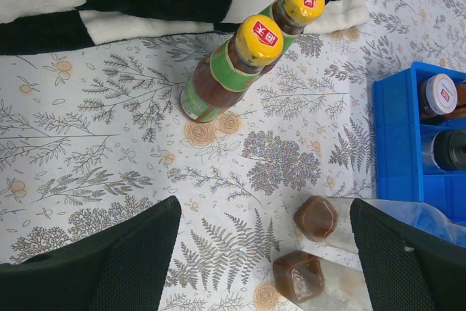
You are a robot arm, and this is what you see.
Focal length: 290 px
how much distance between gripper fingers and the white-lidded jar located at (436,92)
15.4 inches
